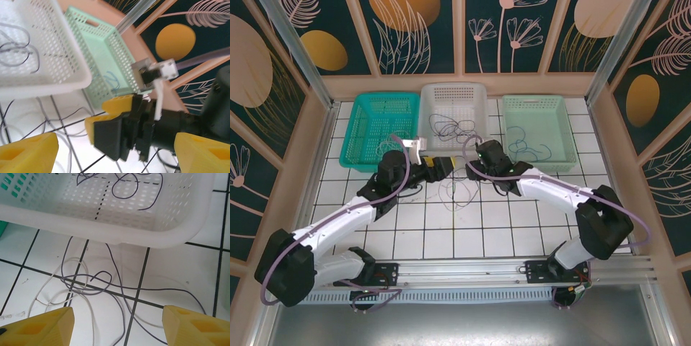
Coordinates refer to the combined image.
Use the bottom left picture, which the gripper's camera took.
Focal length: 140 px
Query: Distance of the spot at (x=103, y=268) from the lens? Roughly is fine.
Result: Roughly 22 centimeters from the viewpoint.
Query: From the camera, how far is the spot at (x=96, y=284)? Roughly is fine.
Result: It's 21 centimeters away.
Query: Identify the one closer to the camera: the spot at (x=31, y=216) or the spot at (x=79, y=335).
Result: Looks like the spot at (x=31, y=216).
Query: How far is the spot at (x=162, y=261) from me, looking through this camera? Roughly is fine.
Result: 21 centimeters or so.
